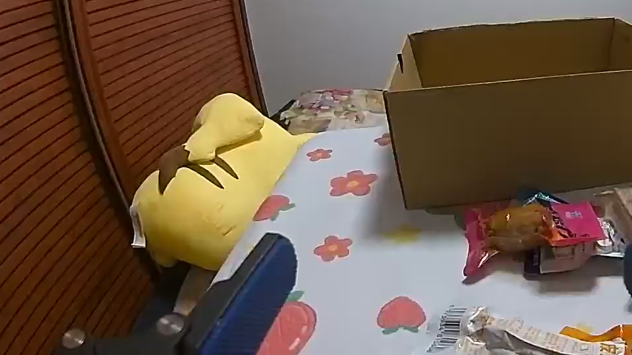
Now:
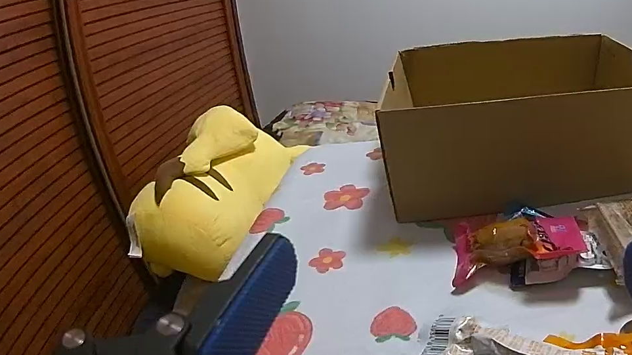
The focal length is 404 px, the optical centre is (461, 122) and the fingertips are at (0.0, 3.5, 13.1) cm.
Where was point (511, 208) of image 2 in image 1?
[524, 194]
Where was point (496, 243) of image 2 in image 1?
[509, 230]
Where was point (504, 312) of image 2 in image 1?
[518, 302]
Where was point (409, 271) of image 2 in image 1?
[418, 260]
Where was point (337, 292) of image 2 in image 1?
[342, 282]
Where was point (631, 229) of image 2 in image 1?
out of view
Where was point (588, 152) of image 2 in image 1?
[604, 135]
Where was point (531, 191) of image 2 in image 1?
[545, 177]
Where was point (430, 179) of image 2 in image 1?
[440, 164]
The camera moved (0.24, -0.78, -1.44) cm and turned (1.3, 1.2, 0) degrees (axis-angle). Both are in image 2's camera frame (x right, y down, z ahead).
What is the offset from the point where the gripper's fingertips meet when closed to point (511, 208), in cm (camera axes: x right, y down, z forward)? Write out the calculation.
Same point in image 1: (524, 194)
Lens distortion: small
With the camera's turn undone = (524, 194) rotated by (-1.3, -1.2, 0) degrees = (516, 203)
Disparity in x = 516 - 511 = 5 px, too small to triangulate
Depth ≈ 37.7 cm
Right of the camera ≈ 4.8 cm
Down from the camera ≈ 8.2 cm
Offset = (right, down, depth) - fingertips = (4.8, 8.2, 37.7) - (0.0, 3.5, 13.1) = (4.8, 4.7, 24.6) cm
Is that point where the fingertips would close? no
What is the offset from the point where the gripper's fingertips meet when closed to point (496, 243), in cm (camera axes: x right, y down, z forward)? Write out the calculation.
Same point in image 1: (509, 230)
Lens distortion: small
With the camera's turn undone = (509, 230) rotated by (-1.3, -1.2, 0) degrees = (501, 240)
Disparity in x = 501 - 496 = 5 px, too small to triangulate
Depth ≈ 30.7 cm
Right of the camera ≈ 2.7 cm
Down from the camera ≈ 9.6 cm
Offset = (right, down, depth) - fingertips = (2.7, 9.6, 30.7) - (0.0, 3.5, 13.1) = (2.7, 6.1, 17.6) cm
Is that point where the fingertips would close? no
